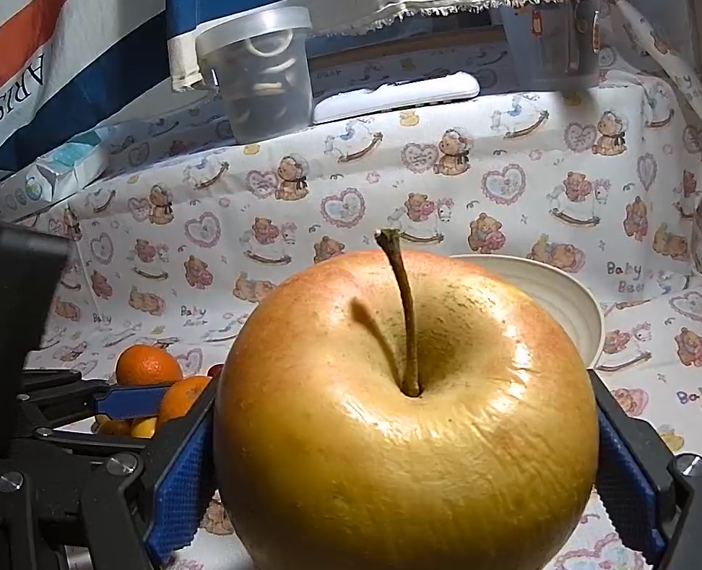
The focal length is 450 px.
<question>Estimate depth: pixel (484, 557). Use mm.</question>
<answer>In this image, the depth of pixel (484, 557) is roughly 65 mm.</answer>
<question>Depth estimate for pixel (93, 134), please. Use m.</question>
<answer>Pixel (93, 134) is at a depth of 0.460 m.</answer>
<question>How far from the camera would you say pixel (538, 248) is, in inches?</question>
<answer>Relative to the camera, pixel (538, 248) sits at a depth of 13.4 in.</answer>
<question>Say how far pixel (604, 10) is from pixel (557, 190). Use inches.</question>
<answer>Pixel (604, 10) and pixel (557, 190) are 7.4 in apart.</answer>
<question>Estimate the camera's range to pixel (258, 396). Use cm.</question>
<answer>From the viewpoint of this photo, pixel (258, 396) is 7.9 cm away.</answer>
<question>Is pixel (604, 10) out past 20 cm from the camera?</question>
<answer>Yes</answer>
